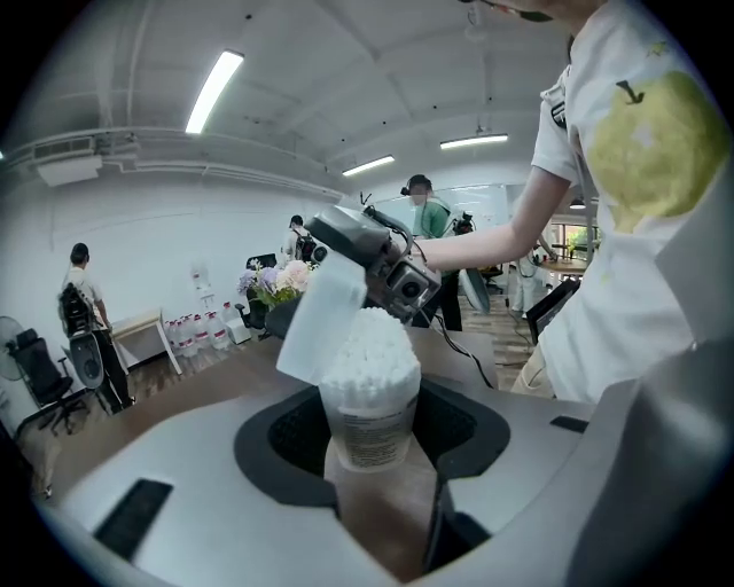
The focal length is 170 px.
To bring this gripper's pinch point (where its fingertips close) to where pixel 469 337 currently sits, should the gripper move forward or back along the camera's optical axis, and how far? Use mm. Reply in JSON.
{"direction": "forward", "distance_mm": 387}

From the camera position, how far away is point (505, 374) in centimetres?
122.4

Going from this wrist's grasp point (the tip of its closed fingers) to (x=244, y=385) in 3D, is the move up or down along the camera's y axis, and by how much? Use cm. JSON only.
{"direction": "down", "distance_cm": 20.2}

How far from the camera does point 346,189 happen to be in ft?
15.54

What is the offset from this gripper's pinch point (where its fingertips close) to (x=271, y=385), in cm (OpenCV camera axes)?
(-25.9, 19.1, 27.0)

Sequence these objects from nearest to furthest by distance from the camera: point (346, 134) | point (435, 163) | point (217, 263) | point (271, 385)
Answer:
point (271, 385) → point (217, 263) → point (346, 134) → point (435, 163)

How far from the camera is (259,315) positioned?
1.64 meters

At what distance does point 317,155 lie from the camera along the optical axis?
351.9 cm

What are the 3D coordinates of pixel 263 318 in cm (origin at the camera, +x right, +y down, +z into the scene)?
(-111.5, 28.5, 165.4)

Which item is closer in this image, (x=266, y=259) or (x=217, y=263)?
(x=266, y=259)

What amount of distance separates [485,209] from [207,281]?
572.4 centimetres

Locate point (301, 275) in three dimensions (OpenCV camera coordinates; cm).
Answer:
(-16.2, -3.7, 39.8)

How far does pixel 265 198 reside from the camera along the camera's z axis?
305.8cm

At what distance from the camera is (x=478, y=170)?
10.444ft

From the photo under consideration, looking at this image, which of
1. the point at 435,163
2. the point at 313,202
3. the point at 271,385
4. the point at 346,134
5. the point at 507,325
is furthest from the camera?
the point at 313,202

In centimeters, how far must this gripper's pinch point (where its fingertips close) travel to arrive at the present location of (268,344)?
63.7

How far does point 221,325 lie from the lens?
1981 millimetres

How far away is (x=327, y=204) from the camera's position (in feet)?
15.39

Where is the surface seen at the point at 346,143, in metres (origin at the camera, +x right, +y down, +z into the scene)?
(-0.509, -3.422, 3.287)

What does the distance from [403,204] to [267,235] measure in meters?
3.29

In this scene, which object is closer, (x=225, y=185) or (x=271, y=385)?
(x=271, y=385)

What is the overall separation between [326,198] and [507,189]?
15.505ft

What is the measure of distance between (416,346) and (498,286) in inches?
143.38

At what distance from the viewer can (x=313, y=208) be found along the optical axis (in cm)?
424.8

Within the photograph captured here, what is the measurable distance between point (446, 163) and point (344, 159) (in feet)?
8.44

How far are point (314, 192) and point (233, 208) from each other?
7.081 ft

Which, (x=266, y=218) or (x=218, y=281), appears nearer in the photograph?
(x=218, y=281)
